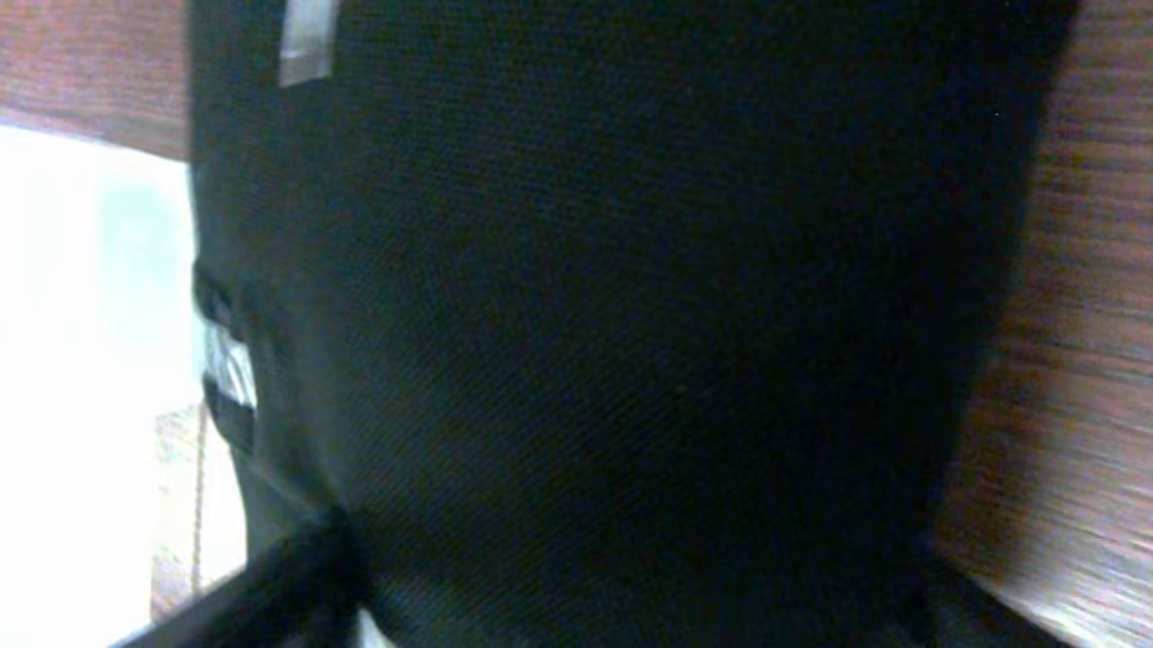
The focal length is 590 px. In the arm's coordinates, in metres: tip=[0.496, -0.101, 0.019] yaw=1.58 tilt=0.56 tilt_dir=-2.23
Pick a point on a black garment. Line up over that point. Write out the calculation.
Black garment: at (606, 240)
Where the gripper would land: (569, 536)
Error right in the image ≈ 0.013 m
Error up in the image ≈ 0.047 m
Image right, in the arm's axes = (cos(yaw), sin(yaw)) = (cos(1.58), sin(1.58)) = (-0.009, 1.000)
Image up, in the arm's axes = (-sin(yaw), cos(yaw)) = (-1.000, -0.009)
Move = error right * image right + error up * image up = 0.013 * (-0.009, 1.000) + 0.047 * (-1.000, -0.009) = (-0.047, 0.013) m
Target = tip + move = (0.496, -0.101) + (-0.047, 0.013) = (0.449, -0.088) m
Length of the move = sqrt((-0.047)^2 + 0.013^2) = 0.049 m
Lined up before moving (within 0.02 m)? 0.049 >= 0.02, so no
